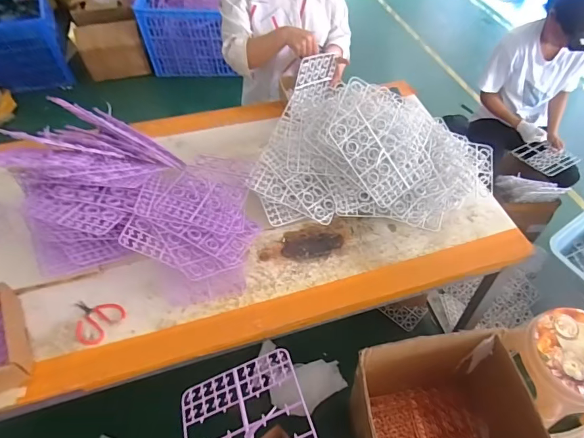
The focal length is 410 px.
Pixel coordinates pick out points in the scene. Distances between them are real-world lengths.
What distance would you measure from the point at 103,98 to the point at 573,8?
224.3 cm

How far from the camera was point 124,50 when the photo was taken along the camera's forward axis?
2.346 metres

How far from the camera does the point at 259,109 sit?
54.93 inches

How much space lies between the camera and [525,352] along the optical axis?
1055 mm

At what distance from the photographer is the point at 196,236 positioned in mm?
899

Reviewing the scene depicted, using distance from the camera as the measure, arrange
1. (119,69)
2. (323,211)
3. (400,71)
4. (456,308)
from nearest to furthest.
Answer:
(323,211) < (456,308) < (119,69) < (400,71)

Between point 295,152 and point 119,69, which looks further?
point 119,69

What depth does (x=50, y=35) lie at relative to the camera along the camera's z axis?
2244 mm

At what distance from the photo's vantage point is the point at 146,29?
88.77 inches

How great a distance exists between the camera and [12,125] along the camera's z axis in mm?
2226

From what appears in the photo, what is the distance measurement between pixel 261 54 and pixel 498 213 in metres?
0.822

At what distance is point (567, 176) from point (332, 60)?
1026 millimetres

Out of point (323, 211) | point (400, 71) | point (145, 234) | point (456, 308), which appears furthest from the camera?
point (400, 71)

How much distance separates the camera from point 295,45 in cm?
122.8

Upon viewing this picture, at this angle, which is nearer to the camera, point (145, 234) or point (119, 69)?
point (145, 234)

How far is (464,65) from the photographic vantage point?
7.548 ft

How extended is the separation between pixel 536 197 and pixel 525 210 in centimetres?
18.0

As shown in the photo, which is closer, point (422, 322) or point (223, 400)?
point (223, 400)

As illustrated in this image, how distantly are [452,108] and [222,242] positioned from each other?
1895 mm

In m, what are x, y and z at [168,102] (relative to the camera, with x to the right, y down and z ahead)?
(-0.696, -0.663, 2.519)

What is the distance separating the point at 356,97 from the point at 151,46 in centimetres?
175.9

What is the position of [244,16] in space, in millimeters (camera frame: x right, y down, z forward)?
(-136, -602, 1292)

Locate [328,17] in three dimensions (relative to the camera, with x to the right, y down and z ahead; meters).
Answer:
(0.124, -0.647, 1.357)
